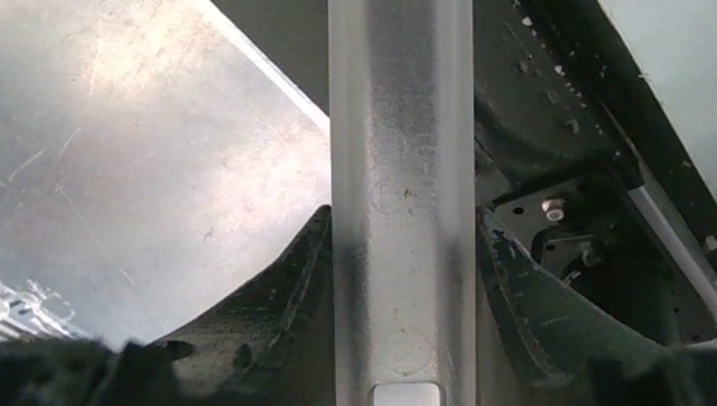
**Question:** Is the point at [487, 91] more in the foreground than the point at [176, 170]?
**Answer:** yep

**Question:** What depth would a depth sensor at the camera report for the point at [567, 243], in mm?
**Answer:** 415

**Question:** Compute the norm of the vector from the point at [567, 243] to the point at [176, 170]. In mm, please.
**Answer:** 240

**Question:** How far is the point at [80, 222] from me, looking through this camera, in mm?
**Answer:** 481

**Question:** Of the point at [111, 187] and the point at [95, 37], which one is farther from the camera?
**Answer:** point at [111, 187]

